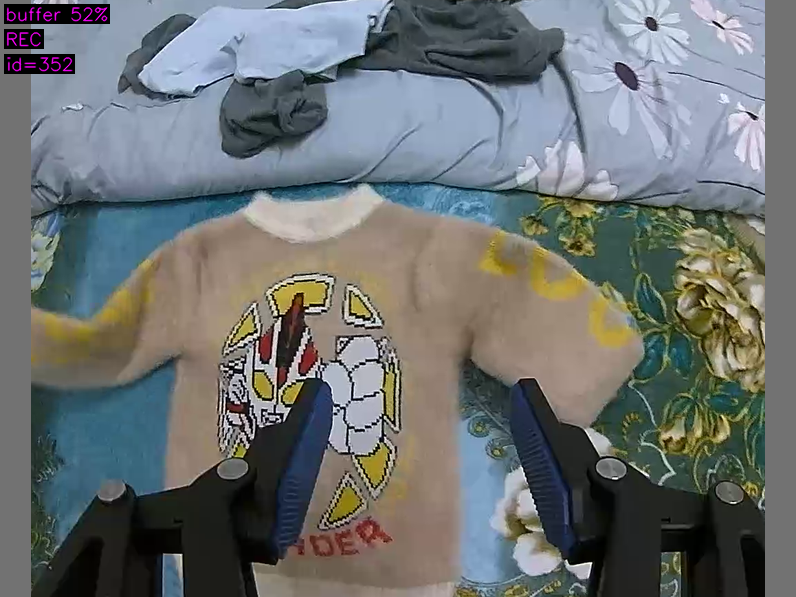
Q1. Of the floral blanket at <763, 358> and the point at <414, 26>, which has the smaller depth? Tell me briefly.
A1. The floral blanket at <763, 358> sits closer.

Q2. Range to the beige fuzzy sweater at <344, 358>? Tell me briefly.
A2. That's 15.8 inches.

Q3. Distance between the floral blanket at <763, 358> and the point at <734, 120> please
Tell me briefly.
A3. Somewhere around 12.6 inches.

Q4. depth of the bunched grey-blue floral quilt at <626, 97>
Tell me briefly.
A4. 16.7 inches or so.

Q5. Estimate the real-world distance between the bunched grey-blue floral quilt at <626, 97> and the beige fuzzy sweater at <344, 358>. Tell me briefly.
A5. Somewhere around 17.9 inches.

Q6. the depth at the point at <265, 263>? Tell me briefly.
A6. Estimated at 16.9 inches.

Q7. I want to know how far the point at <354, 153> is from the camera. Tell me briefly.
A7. Around 17.3 inches.

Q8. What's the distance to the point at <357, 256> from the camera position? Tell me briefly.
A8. The camera is 16.7 inches from the point at <357, 256>.

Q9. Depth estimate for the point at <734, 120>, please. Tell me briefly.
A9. Maybe 15.5 inches.

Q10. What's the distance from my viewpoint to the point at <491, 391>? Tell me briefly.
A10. Maybe 15.6 inches.

